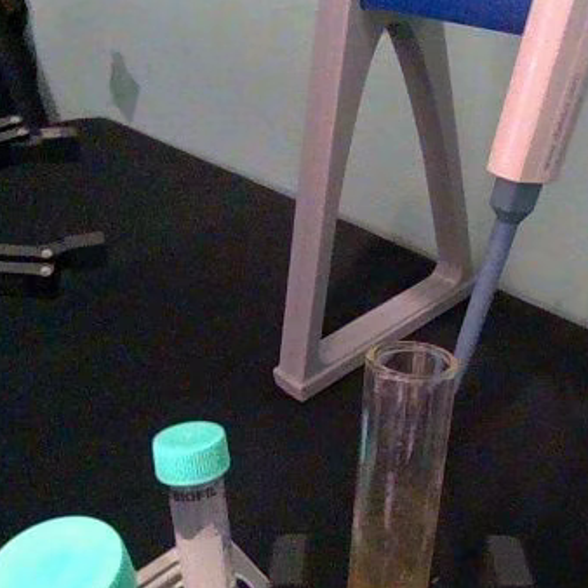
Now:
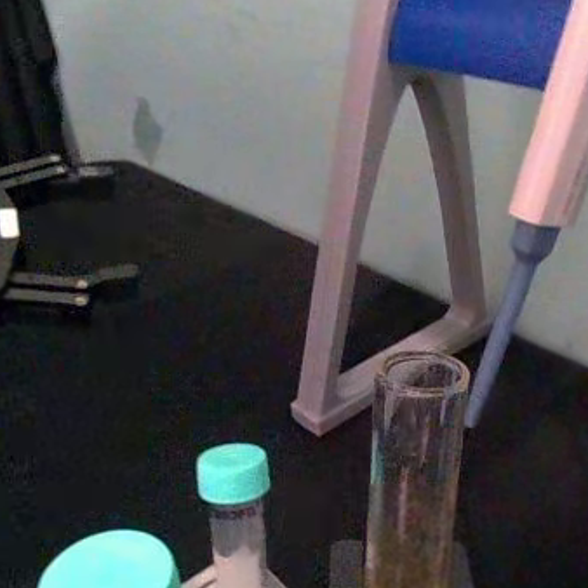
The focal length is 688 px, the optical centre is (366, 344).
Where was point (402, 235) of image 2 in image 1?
[386, 191]
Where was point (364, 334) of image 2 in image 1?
[346, 295]
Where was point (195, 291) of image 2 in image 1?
[174, 254]
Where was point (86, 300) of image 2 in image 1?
[51, 270]
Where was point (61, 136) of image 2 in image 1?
[36, 93]
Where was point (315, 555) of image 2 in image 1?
[296, 525]
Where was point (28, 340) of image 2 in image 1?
[2, 308]
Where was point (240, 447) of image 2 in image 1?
[200, 426]
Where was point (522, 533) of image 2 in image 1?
[507, 497]
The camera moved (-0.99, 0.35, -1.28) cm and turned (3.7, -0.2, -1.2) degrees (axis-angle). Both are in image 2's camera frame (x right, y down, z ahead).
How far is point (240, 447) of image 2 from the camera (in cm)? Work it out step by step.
In image 1: (200, 426)
Lens distortion: small
Without the rotation = (200, 426) rotated by (-3.7, 0.2, 1.2) degrees = (199, 468)
Parallax in x = 199 - 240 = -41 px
Pixels from centre = 199 - 366 = -167 px
Depth = (focal length * move right - pixels from centre * move ahead) / parallax = (688 * (-0.99) - (-167) * (-1.28)) / (-41) = (-681.12 - 213.76) / (-41) = -894.88 / (-41) = 21.8 cm
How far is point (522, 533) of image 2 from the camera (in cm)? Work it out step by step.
In image 1: (507, 497)
Lens distortion: small
Without the rotation = (507, 497) rotated by (-3.7, 0.2, 1.2) degrees = (508, 548)
Parallax in y = 548 - 533 = 15 px
Pixels from centre = 548 - 344 = 204 px
Depth = (focal length * move down - pixels from centre * move ahead) / parallax = (688 * 0.35 - 204 * (-1.28)) / 15 = (240.8 - (-261.12)) / 15 = 501.92 / 15 = 33.5 cm
